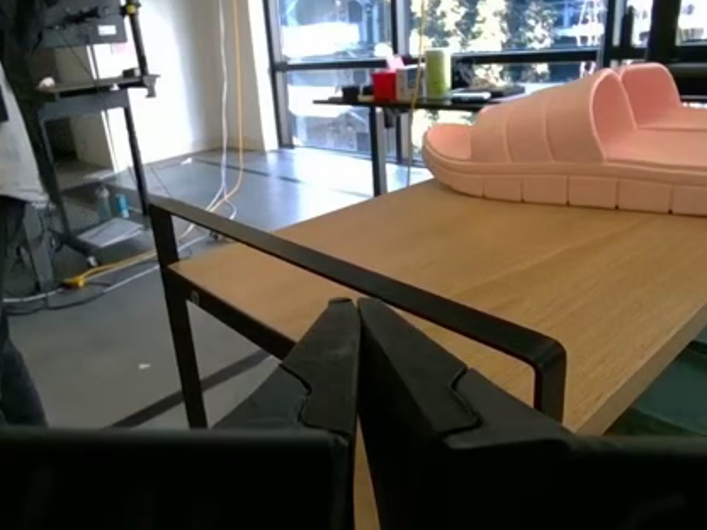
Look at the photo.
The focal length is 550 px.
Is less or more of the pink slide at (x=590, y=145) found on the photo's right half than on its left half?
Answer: more
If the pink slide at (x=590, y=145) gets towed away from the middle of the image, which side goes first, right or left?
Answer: right
